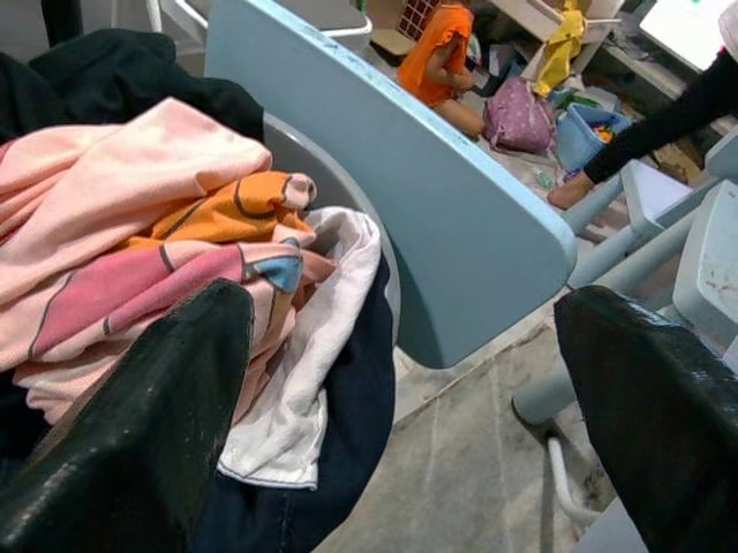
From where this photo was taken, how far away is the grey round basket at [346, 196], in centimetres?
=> 38.4
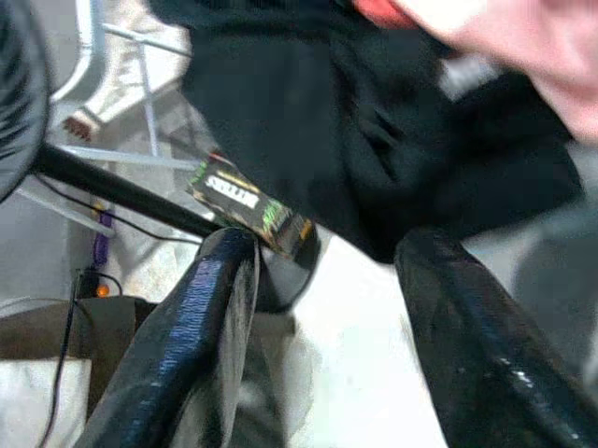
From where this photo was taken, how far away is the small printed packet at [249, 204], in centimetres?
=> 73.3
